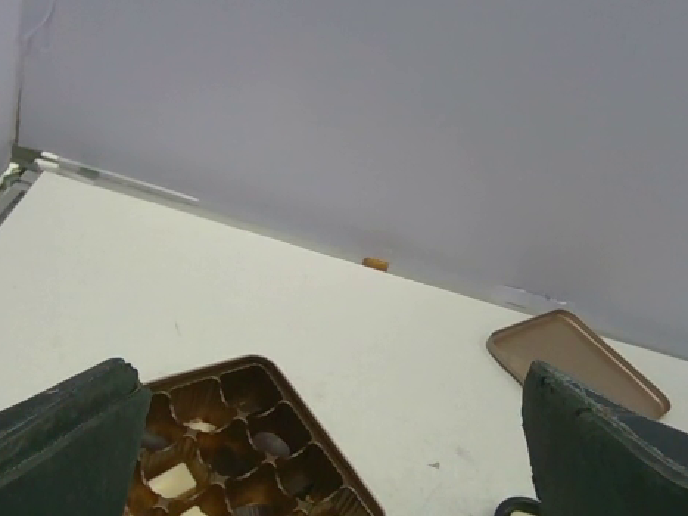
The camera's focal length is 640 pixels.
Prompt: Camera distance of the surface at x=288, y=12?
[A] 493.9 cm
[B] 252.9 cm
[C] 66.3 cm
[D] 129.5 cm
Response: C

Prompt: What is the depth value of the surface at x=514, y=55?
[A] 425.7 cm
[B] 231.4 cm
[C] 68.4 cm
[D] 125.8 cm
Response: C

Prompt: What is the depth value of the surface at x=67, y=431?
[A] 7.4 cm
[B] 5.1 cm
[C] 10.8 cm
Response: C

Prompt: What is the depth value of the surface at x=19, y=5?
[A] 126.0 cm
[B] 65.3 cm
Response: B

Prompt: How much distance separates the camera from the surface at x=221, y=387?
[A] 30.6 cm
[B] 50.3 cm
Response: B

